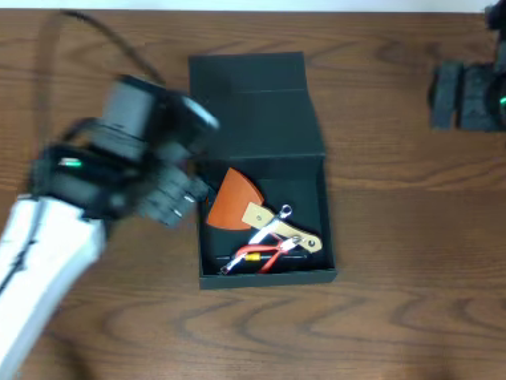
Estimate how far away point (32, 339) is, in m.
0.460
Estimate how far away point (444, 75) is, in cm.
61.5
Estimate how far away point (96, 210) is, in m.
0.475
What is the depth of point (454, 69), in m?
0.614
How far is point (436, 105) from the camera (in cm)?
62.2
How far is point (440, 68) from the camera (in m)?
0.613
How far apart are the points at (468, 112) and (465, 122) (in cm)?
1.1
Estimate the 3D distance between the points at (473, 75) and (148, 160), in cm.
33.4
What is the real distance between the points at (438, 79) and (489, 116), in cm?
6.2
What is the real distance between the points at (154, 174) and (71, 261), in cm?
17.4
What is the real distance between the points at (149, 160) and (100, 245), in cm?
14.6
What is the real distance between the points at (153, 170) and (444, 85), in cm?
30.8
